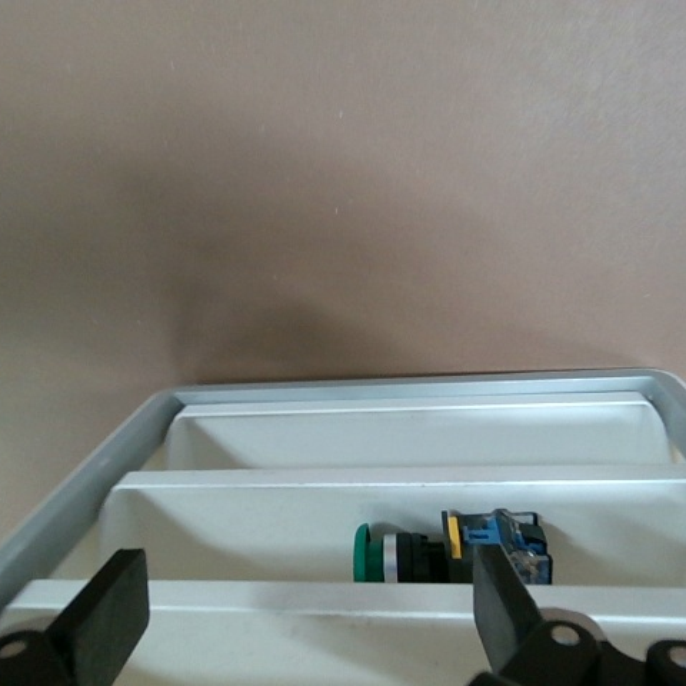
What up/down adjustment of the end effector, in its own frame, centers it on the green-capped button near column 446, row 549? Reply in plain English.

Move the gripper 21 millimeters down.

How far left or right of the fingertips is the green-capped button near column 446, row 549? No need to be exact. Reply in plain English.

Maybe 49 millimeters to the right.

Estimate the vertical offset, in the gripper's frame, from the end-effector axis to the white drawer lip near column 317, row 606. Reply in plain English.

It's 21 millimeters down in the gripper's frame.

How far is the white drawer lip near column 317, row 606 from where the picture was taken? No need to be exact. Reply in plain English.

176 millimeters, roughly.

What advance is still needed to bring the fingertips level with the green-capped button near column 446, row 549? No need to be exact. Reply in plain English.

51 millimeters from the fingertips.

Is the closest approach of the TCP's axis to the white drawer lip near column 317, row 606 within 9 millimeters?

no

